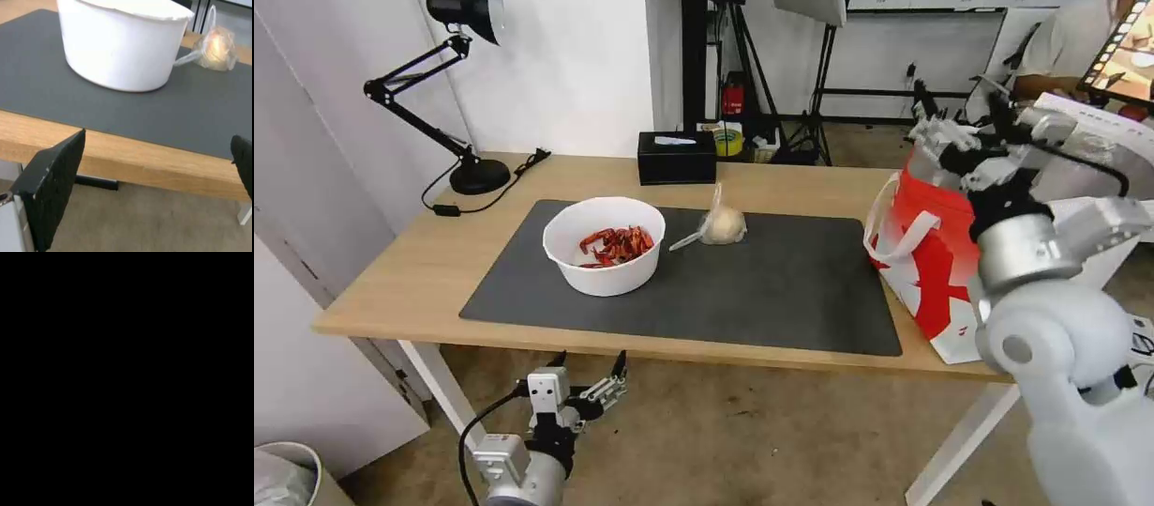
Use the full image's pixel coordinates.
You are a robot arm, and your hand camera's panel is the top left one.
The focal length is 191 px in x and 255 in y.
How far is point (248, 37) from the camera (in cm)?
290.9
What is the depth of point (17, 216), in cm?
7.0
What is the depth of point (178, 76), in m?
0.390
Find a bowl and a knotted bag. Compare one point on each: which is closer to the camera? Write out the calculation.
Bowl: at (121, 43), depth: about 25.2 cm
Knotted bag: at (217, 49), depth: about 43.4 cm
Comparison: 25.2 < 43.4
Closer to the camera: bowl
